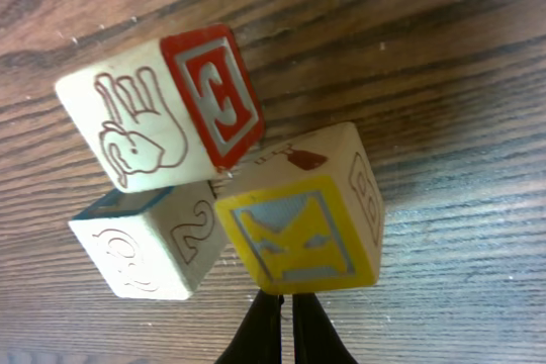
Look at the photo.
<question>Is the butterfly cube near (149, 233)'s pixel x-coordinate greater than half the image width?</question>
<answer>No.</answer>
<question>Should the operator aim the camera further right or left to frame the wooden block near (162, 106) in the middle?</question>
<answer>Left.</answer>
